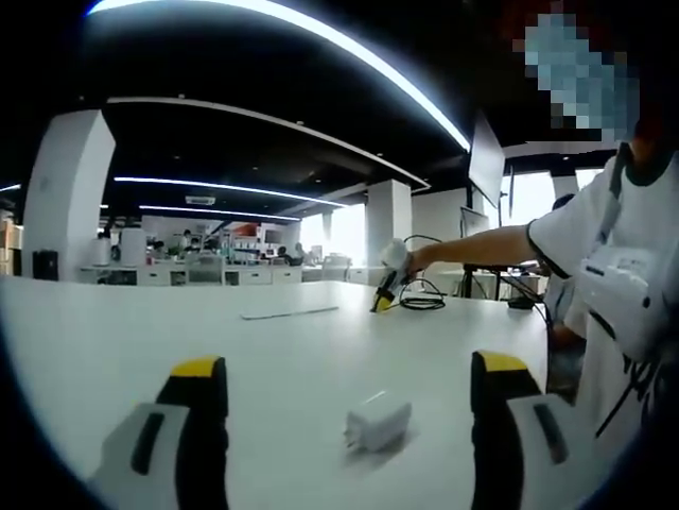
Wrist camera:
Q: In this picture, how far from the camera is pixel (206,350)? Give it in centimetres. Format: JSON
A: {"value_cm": 29.8}
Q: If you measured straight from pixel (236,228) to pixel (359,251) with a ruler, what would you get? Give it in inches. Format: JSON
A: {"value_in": 136.1}
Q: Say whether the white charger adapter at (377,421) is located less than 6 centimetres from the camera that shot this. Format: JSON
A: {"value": false}
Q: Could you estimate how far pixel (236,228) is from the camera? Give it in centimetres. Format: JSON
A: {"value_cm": 563.2}
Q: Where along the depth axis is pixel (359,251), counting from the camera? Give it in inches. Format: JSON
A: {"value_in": 237.0}
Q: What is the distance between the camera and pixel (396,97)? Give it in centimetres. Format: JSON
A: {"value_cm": 241.1}
